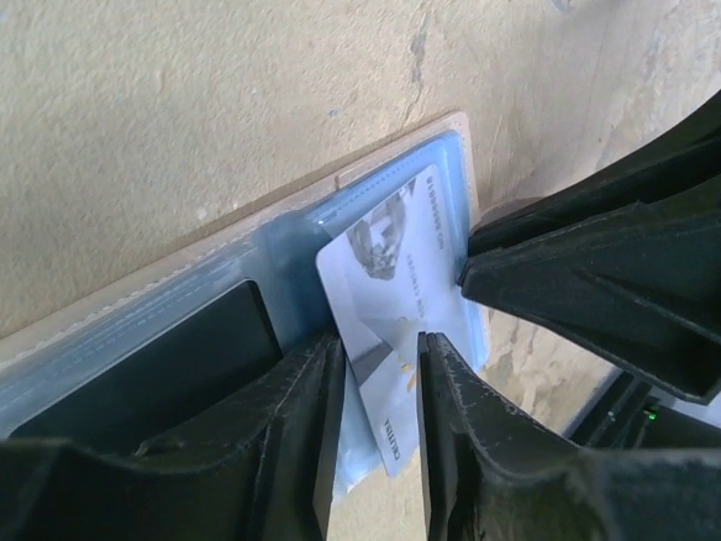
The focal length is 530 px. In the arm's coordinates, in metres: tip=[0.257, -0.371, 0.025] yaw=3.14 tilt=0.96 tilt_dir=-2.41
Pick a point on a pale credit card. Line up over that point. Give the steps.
Pale credit card: at (401, 268)
Where the gripper would land: (361, 333)
Gap right in the image ≈ 0.017 m
Gap up in the image ≈ 0.015 m
Image right, in the arm's axes = (cos(yaw), sin(yaw)) = (cos(3.14), sin(3.14)) = (-1.000, 0.002)
Image up, in the arm's axes = (-sin(yaw), cos(yaw)) = (-0.002, -1.000)
Move = gap right · image right + gap up · image up = 0.017 · (-1.000, 0.002) + 0.015 · (-0.002, -1.000) = (-0.017, -0.015) m
Target = tip + move = (0.257, -0.371) + (-0.017, -0.015) = (0.240, -0.386) m
Distance to move = √((-0.017)² + (-0.015)²) = 0.023 m
Already lined up (within 0.02 m)? 0.023 ≥ 0.02, so no
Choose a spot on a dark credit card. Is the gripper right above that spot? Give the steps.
Dark credit card: at (156, 373)
Where the gripper would land: (361, 333)
Gap right in the image ≈ -0.057 m
Gap up in the image ≈ 0.007 m, ignoring height (the point only appears below the landing spot because of the viewpoint)
Image right, in the arm's axes = (cos(yaw), sin(yaw)) = (cos(3.14), sin(3.14)) = (-1.000, 0.002)
Image up, in the arm's axes = (-sin(yaw), cos(yaw)) = (-0.002, -1.000)
Move = gap right · image right + gap up · image up = -0.057 · (-1.000, 0.002) + 0.007 · (-0.002, -1.000) = (0.057, -0.007) m
Target = tip + move = (0.257, -0.371) + (0.057, -0.007) = (0.314, -0.378) m
Distance to move = √(0.057² + (-0.007)²) = 0.057 m
Lined up (within 0.02 m)? 0.057 ≥ 0.02, so no
